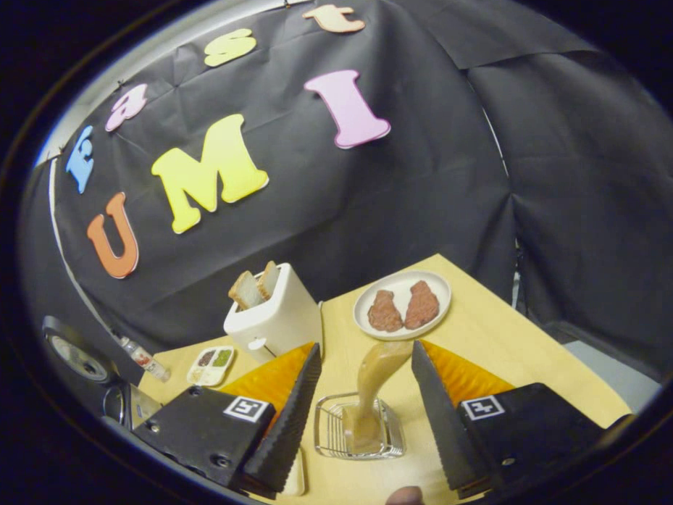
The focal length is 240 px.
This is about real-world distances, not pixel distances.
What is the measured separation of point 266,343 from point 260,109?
27.90 inches

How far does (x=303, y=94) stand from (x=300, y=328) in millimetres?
718

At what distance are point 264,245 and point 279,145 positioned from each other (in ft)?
1.094

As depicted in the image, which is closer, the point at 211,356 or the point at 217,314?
the point at 211,356

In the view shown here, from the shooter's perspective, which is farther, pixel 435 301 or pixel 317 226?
pixel 317 226

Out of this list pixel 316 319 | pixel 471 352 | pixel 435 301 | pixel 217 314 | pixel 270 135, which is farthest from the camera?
pixel 217 314

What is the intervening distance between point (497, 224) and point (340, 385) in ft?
2.652

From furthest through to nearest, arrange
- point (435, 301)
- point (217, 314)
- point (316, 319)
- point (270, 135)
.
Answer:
point (217, 314)
point (270, 135)
point (316, 319)
point (435, 301)

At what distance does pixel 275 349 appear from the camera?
0.349 m

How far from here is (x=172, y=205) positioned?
605 millimetres

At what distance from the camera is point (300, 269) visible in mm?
699

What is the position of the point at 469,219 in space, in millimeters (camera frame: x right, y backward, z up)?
(458, -704, 134)

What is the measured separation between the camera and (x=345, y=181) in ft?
2.095

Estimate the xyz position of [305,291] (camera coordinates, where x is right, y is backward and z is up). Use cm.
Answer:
(-7.0, -51.0, -9.8)

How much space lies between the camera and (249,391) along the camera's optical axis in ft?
0.276

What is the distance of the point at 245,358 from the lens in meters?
0.490

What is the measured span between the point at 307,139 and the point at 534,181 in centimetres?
76.2

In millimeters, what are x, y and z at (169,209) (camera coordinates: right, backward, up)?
(-554, -606, 159)

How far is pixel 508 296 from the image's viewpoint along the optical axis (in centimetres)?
82.8

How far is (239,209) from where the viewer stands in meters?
0.636

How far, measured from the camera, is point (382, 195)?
2.164 ft

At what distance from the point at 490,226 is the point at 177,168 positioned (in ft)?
3.674

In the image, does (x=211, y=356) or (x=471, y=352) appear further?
(x=211, y=356)
